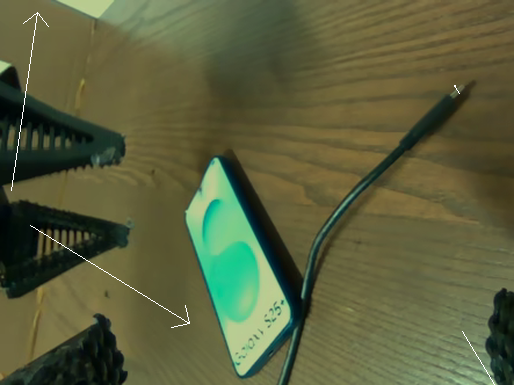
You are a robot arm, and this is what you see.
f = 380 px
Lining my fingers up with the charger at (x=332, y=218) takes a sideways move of 0.022 m right.
